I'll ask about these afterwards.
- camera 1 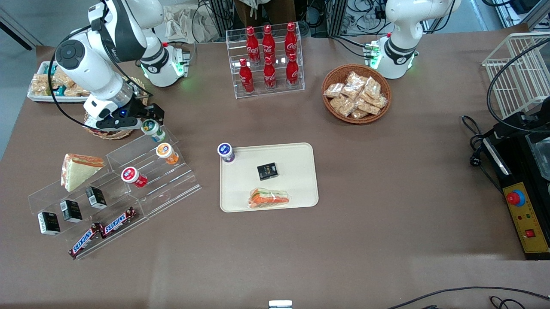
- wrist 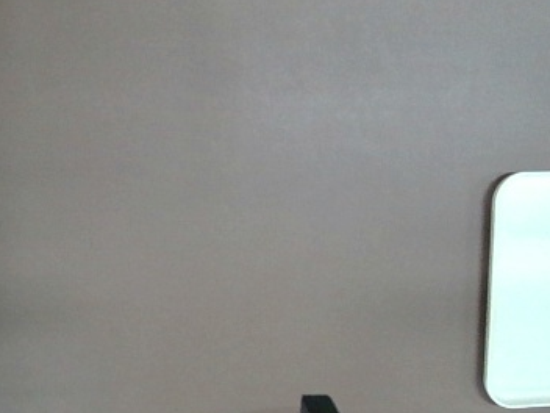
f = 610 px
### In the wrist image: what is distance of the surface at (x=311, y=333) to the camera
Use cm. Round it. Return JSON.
{"value_cm": 64}

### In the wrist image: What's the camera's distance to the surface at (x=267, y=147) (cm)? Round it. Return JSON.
{"value_cm": 60}

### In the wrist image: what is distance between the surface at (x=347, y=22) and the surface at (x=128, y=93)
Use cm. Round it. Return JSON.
{"value_cm": 22}

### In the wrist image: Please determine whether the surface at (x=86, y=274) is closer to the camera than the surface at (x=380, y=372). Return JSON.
{"value": true}

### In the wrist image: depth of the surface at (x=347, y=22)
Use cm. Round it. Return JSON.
{"value_cm": 60}

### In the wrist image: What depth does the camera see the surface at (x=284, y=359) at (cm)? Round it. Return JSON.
{"value_cm": 63}

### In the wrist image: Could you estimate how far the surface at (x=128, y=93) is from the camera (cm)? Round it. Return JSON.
{"value_cm": 56}

